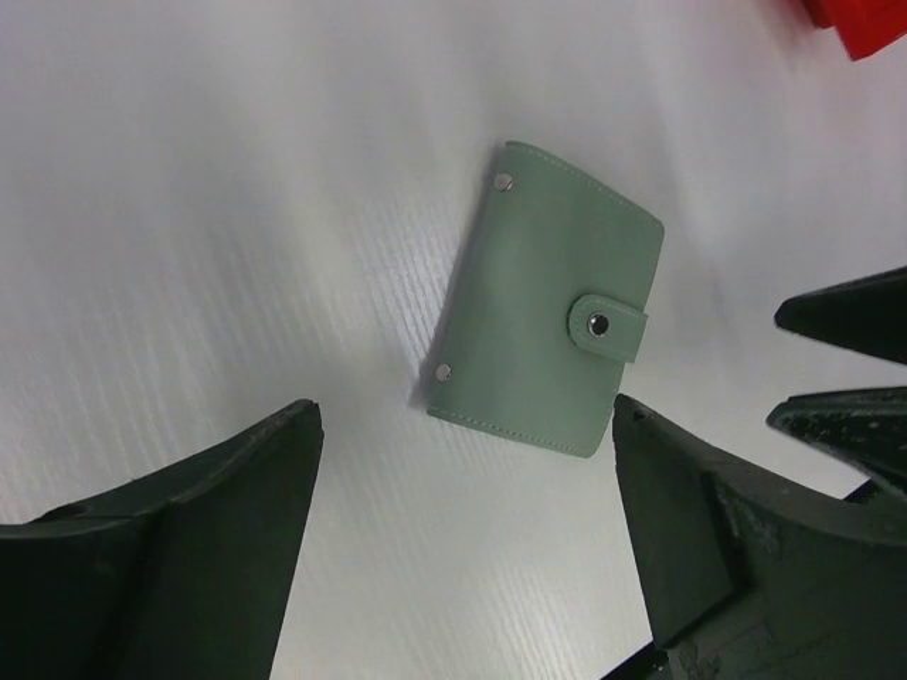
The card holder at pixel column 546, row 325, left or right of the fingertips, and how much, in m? right 0.031
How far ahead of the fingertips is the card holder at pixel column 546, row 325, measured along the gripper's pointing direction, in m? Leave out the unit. 0.059
